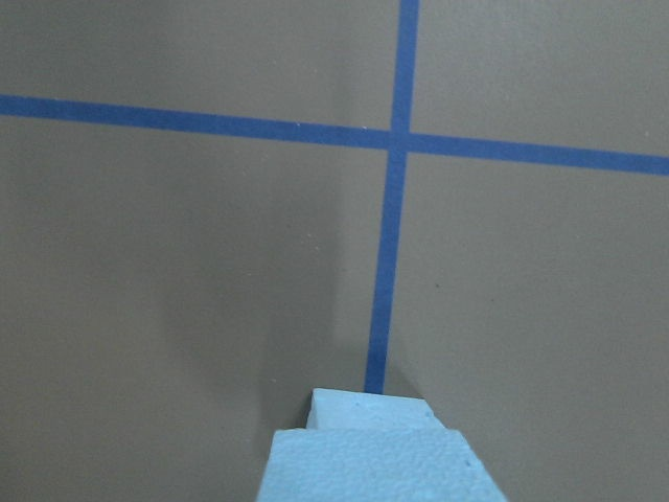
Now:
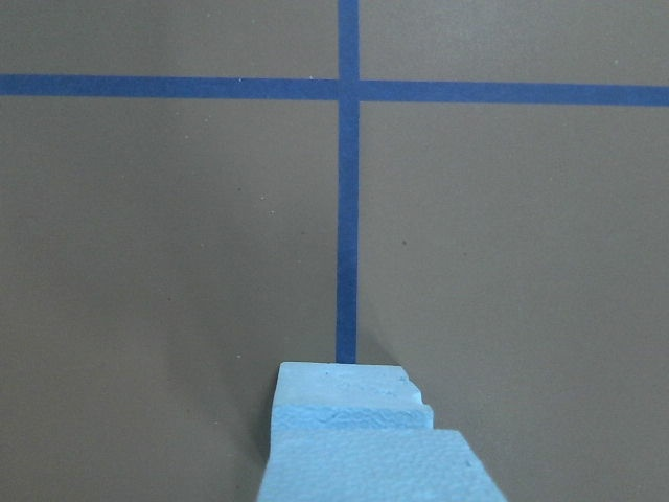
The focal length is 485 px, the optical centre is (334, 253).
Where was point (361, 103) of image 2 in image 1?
[408, 153]
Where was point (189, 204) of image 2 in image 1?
[242, 236]
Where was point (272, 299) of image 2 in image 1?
[311, 329]
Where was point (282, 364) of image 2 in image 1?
[315, 390]
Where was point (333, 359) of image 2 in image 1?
[362, 389]
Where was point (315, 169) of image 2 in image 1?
[360, 213]
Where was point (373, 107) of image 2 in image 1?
[420, 158]
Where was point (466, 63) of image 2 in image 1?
[509, 124]
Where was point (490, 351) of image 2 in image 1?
[508, 392]
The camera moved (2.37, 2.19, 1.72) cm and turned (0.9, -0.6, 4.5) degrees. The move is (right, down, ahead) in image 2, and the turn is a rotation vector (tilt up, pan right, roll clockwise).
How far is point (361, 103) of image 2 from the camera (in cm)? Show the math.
Match in image 1: (408, 153)
Lens distortion: small
Corrected for the turn = (408, 153) rotated by (-0.9, 0.6, -4.5) degrees = (405, 155)
Shift in y = 155 − 103 = 52 px
Pixels from centre = 155 − 253 = -98 px
Depth = (focal length × move down − pixels from centre × move ahead) ÷ shift = (485 × 2.19 − (-98) × 1.72) ÷ 52 = (1062.15 − (-168.56)) ÷ 52 = 1230.71 ÷ 52 = 23.7 cm
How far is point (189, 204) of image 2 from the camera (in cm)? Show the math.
Match in image 1: (242, 236)
Lens distortion: small
Corrected for the turn = (242, 236) rotated by (-0.9, 0.6, -4.5) degrees = (247, 251)
Shift in x = 247 − 189 = 58 px
Pixels from centre = 247 − 334 = -87 px
Depth = (focal length × move right − pixels from centre × move ahead) ÷ shift = (485 × 2.37 − (-87) × 1.72) ÷ 58 = (1149.45 − (-149.64)) ÷ 58 = 1299.09 ÷ 58 = 22.4 cm
